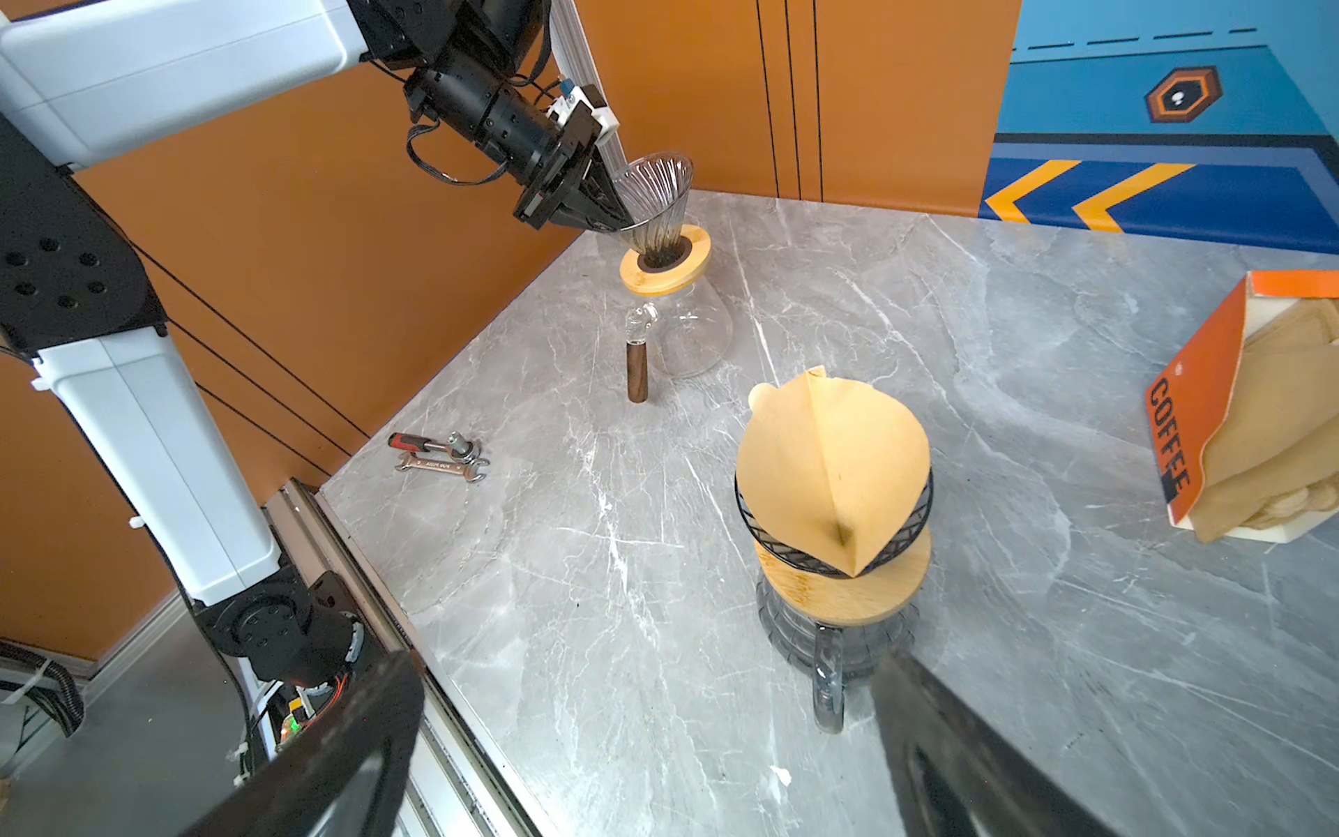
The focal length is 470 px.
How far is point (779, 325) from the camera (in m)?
0.555
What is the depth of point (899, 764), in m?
0.086
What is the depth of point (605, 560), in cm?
44.3
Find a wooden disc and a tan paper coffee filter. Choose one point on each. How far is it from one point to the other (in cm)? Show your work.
Wooden disc: pixel (848, 602), depth ~ 25.7 cm
Tan paper coffee filter: pixel (834, 448), depth ~ 26.6 cm
Offset across the image ~ 7.8 cm
Depth offset = 26.6 - 25.7 = 0.9 cm
Total distance = sqrt(offset across the image**2 + depth offset**2) = sqrt(7.8**2 + 0.9**2) = 7.9 cm
